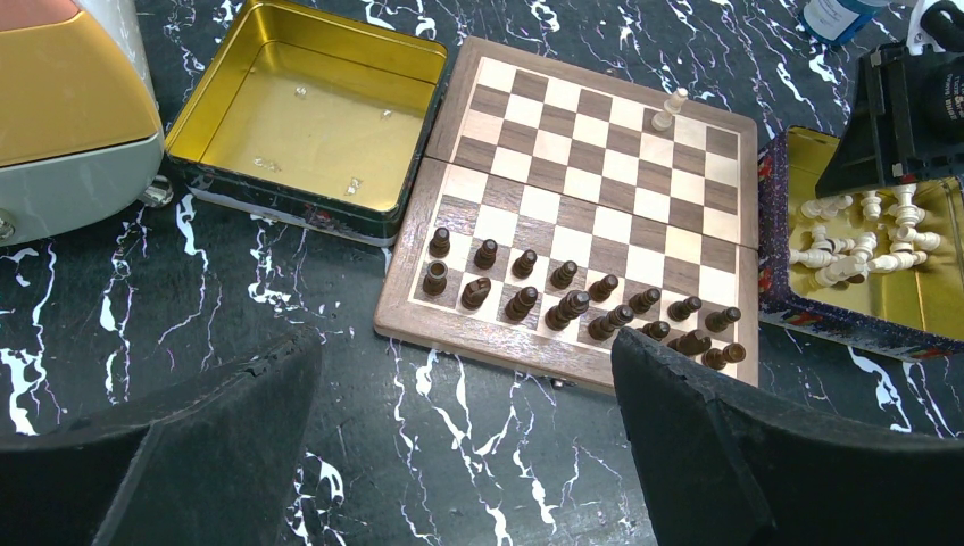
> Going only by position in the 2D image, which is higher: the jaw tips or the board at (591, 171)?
the board at (591, 171)
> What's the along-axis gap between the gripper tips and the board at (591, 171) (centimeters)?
25.1 cm
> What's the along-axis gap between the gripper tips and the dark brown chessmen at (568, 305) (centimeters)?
11.4 cm
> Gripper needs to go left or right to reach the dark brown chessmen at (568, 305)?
right
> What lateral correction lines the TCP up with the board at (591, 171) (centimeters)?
10.2 cm to the right
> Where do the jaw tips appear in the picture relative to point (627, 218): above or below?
below
